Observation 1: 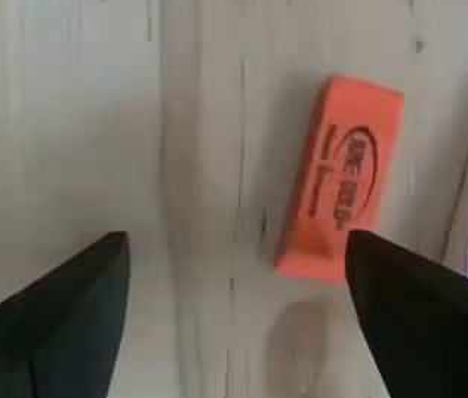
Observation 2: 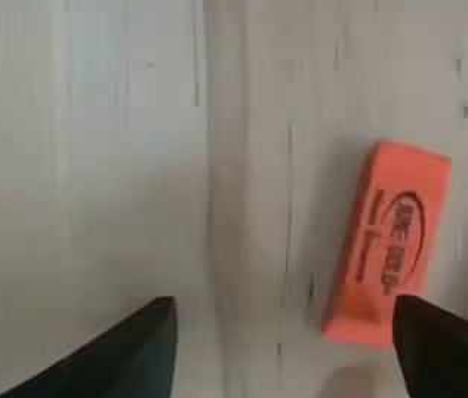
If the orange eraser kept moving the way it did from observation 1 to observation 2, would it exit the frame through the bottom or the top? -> The bottom.
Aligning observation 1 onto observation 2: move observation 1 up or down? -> Down.
